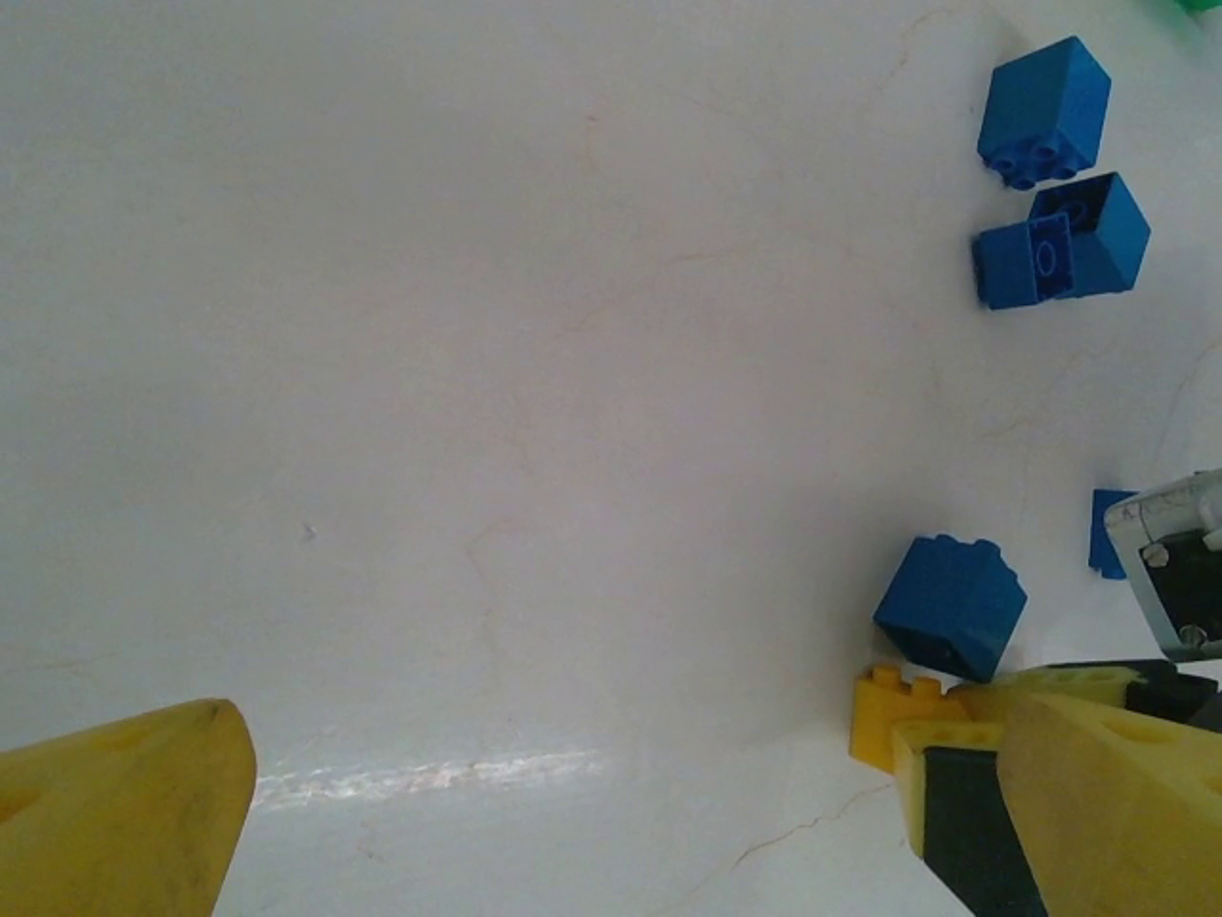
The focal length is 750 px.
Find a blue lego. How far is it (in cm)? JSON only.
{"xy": [951, 602], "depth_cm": 25.7}
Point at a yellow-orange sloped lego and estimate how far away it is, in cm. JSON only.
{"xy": [888, 711], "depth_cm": 25.8}
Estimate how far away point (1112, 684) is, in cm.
22.9
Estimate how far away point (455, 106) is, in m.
0.181
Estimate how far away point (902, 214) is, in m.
0.276
